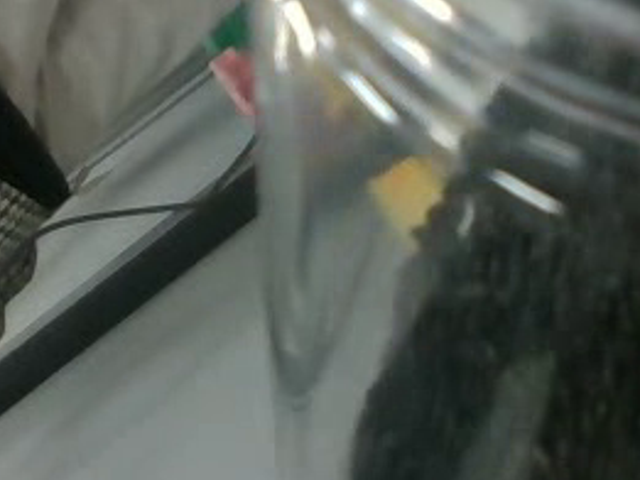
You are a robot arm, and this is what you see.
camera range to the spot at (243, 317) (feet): 6.2
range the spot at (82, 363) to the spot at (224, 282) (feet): 0.8
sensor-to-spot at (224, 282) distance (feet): 6.8
